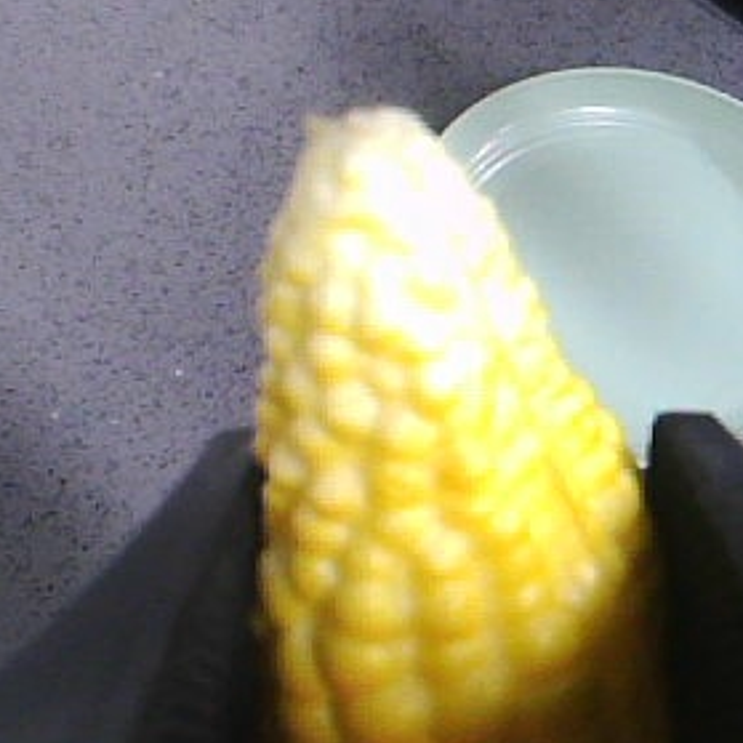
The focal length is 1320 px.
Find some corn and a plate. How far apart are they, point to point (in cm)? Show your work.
Corn: pixel (462, 608), depth: about 9.6 cm
Plate: pixel (696, 254), depth: about 56.8 cm
Difference in the image plane: about 10.3 cm
Depth difference = 56.8 - 9.6 = 47.2 cm
Distance = sqrt(difference in the image plane^2 + depth difference^2) = sqrt(10.3^2 + 47.2^2) = 48.3 cm
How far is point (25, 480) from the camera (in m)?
0.48
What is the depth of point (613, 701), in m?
0.10
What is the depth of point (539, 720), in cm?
9.8
